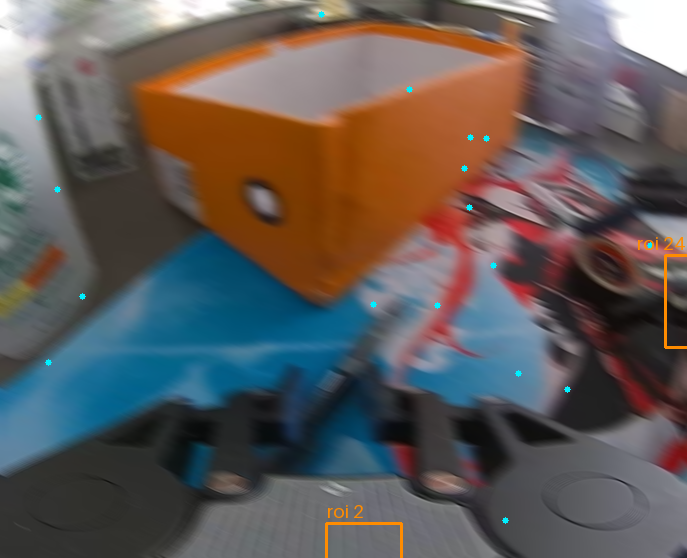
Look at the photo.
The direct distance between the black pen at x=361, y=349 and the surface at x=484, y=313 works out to 0.075 m.
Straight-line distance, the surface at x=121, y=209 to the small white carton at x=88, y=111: 0.123 m.
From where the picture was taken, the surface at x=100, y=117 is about 0.293 m away.
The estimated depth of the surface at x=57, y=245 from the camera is 0.179 m.
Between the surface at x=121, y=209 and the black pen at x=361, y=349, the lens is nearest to the black pen at x=361, y=349.
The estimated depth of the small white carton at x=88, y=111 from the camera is 0.283 m.
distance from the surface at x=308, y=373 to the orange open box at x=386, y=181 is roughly 0.100 m
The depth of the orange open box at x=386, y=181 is 0.175 m.
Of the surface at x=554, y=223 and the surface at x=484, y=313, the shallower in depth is the surface at x=484, y=313.
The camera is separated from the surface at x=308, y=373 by 0.173 m.
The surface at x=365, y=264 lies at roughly 0.203 m from the camera.
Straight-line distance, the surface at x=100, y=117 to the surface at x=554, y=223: 0.431 m.
